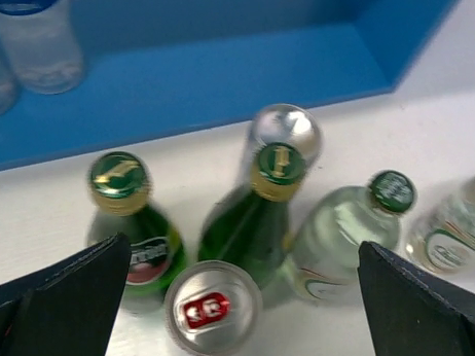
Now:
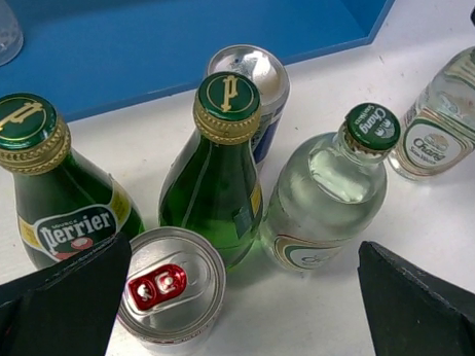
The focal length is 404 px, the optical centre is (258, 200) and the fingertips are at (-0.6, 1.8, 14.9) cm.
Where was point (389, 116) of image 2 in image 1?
[408, 184]
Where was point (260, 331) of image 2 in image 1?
[276, 351]
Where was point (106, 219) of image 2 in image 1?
[164, 249]
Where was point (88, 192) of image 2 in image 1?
[154, 228]
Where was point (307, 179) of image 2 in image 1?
[332, 224]
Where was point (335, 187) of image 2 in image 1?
[355, 234]
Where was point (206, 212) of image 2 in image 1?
[245, 247]
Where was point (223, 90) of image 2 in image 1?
[274, 157]
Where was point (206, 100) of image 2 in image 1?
[260, 165]
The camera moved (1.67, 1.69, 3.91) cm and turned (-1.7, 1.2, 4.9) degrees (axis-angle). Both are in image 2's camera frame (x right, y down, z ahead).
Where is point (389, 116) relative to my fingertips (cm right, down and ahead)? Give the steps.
Same point in image 1: (408, 184)
Lens distortion: small
With the camera's turn undone = (408, 184) rotated by (1.7, -1.2, -4.9) degrees = (396, 160)
Parallax in y = 160 - 116 = 44 px
Pixels from centre = 160 - 200 = -40 px
Depth = (focal length * move down - pixels from centre * move ahead) / parallax = (404 * 1.69 - (-40) * 3.91) / 44 = (682.76 - (-156.4)) / 44 = 839.16 / 44 = 19.1 cm
Right of the camera = (x - centre x) * depth / focal length = (389 - 258) * 19.1 / 404 = 6.2 cm
Down from the camera = (y - centre y) * depth / focal length = (116 - 200) * 19.1 / 404 = -4.0 cm
From the fingertips = (right, down, depth) - fingertips = (6.2, -4.0, 19.1) - (-0.6, 1.8, 14.9) = (6.8, -5.8, 4.2) cm
Between the fingers? no
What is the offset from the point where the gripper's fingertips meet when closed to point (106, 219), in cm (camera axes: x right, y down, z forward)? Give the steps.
Same point in image 1: (164, 249)
Lens distortion: small
With the camera's turn undone = (164, 249) rotated by (1.7, -1.2, -4.9) degrees = (159, 245)
Parallax in x = 159 - 106 = 53 px
Pixels from centre = 159 - 258 = -99 px
Depth = (focal length * move right - pixels from centre * move ahead) / parallax = (404 * 1.67 - (-99) * 3.91) / 53 = (674.68 - (-387.09)) / 53 = 1061.77 / 53 = 20.0 cm
Right of the camera = (x - centre x) * depth / focal length = (106 - 258) * 20.0 / 404 = -7.5 cm
Down from the camera = (y - centre y) * depth / focal length = (219 - 200) * 20.0 / 404 = 0.9 cm
From the fingertips = (right, down, depth) - fingertips = (-7.5, 0.9, 20.0) - (-0.6, 1.8, 14.9) = (-6.9, -0.9, 5.1) cm
Between the fingers? no
